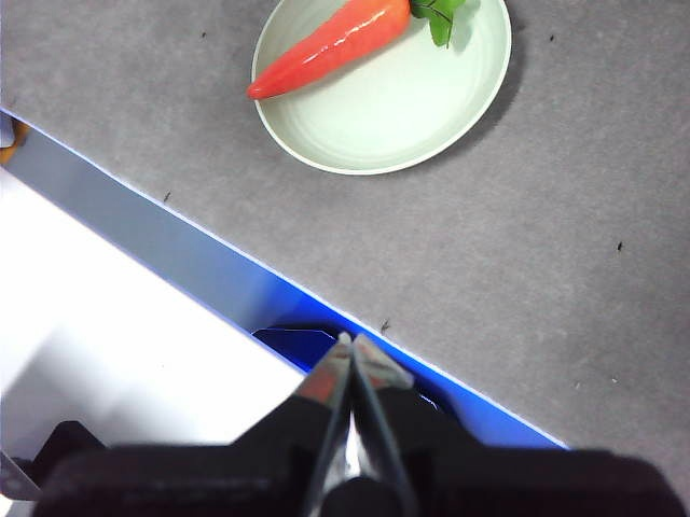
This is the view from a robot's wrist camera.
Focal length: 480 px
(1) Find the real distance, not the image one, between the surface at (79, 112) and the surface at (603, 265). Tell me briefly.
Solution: About 46 cm, straight-line.
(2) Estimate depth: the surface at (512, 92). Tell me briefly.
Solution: It's roughly 36 cm from the lens.
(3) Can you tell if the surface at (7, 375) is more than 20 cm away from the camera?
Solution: yes
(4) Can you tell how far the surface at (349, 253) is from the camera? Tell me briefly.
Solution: I'd estimate 36 cm.
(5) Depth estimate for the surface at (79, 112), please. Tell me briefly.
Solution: 46 cm.
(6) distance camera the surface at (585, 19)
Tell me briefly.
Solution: Somewhere near 36 cm.
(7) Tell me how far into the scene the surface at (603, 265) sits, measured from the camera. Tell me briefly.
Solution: It's about 32 cm away.
